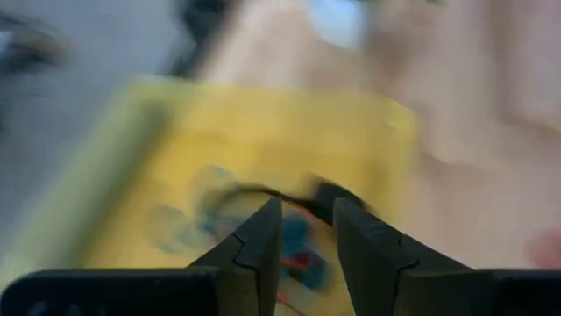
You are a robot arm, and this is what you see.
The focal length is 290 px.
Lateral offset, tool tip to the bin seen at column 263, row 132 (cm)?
Roughly 2.9 cm left.
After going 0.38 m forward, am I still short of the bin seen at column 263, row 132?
No.
